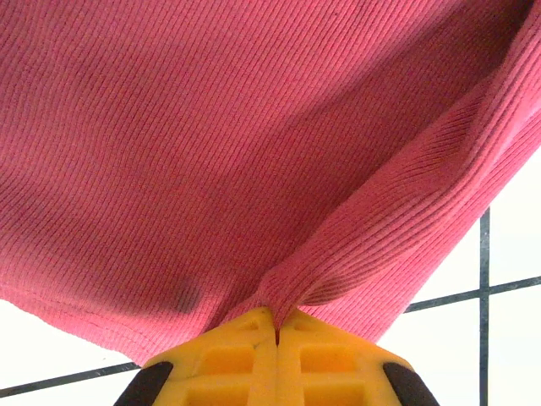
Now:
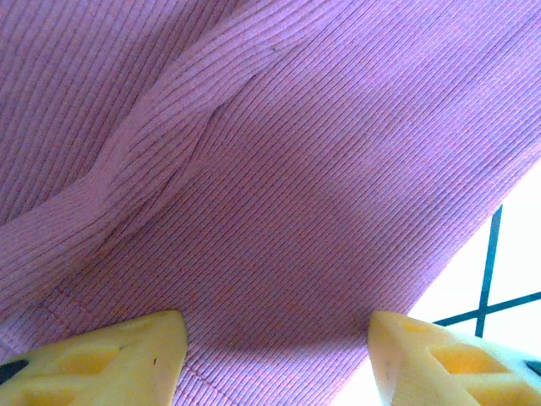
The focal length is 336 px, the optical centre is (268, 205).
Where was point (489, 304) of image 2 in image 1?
[490, 284]
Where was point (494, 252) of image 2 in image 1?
[488, 232]
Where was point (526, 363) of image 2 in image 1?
on the gripper
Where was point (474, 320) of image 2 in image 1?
[476, 300]
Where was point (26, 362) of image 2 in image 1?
on the gripper
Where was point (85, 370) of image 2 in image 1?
on the gripper
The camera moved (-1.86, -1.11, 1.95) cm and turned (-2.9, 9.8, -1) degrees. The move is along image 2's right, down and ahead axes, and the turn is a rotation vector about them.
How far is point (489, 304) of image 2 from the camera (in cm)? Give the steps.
Same point in image 1: (490, 284)
Lens distortion: small
Corrected for the turn = (490, 284) rotated by (2.9, -9.8, 1) degrees = (412, 263)
Parallax in x = 412 − 489 = -77 px
Pixels from centre = 412 − 268 = 144 px
Depth = (focal length × move right − pixels from centre × move ahead) / parallax = (336 × (-1.86) − 144 × 1.95) / (-77) = (-624.96 − 280.8) / (-77) = -905.76 / (-77) = 11.8 cm
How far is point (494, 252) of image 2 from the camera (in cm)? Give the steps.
Same point in image 1: (488, 232)
Lens distortion: small
Corrected for the turn = (488, 232) rotated by (2.9, -9.8, 1) degrees = (413, 216)
Parallax in x = 413 − 494 = -81 px
Pixels from centre = 413 − 268 = 145 px
Depth = (focal length × move right − pixels from centre × move ahead) / parallax = (336 × (-1.86) − 145 × 1.95) / (-81) = (-624.96 − 282.75) / (-81) = -907.71 / (-81) = 11.2 cm
